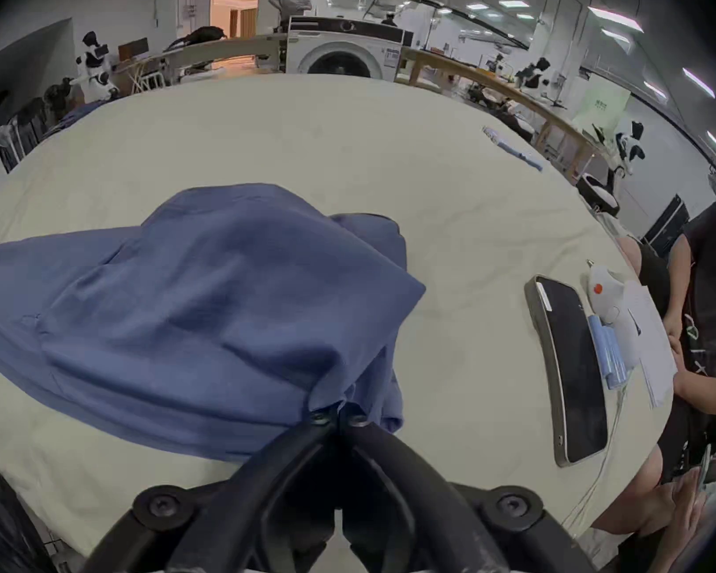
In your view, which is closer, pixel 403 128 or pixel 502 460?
pixel 502 460

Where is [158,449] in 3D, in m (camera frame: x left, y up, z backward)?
(0.101, -0.084, -0.081)

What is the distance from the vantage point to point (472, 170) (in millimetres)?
318

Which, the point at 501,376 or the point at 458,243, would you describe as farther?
the point at 458,243

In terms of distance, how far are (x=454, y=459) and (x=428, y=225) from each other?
0.179 meters

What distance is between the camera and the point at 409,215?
0.215m

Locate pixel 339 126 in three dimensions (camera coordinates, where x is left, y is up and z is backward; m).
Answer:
(0.023, 0.237, -0.322)

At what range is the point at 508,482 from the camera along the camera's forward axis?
0.101m

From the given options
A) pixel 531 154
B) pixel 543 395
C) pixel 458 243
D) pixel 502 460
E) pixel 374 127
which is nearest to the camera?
pixel 502 460

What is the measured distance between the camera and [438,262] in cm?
18.8

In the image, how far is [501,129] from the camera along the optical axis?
0.641 meters

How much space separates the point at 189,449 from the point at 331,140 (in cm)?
33.9

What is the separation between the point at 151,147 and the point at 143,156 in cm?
2.9

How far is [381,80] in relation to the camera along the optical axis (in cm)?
73.3

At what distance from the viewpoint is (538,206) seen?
12.30 inches

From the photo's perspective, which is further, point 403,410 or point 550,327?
point 550,327

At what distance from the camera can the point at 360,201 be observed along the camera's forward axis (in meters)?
0.214

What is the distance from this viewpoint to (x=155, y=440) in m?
0.083

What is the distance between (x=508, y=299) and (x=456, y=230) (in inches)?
3.04

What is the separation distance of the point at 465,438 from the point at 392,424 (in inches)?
1.78

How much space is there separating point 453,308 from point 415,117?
1.490 feet

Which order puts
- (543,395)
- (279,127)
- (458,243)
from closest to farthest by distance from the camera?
(543,395) < (458,243) < (279,127)

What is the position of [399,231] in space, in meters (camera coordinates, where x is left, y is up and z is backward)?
(-0.034, 0.045, -0.199)
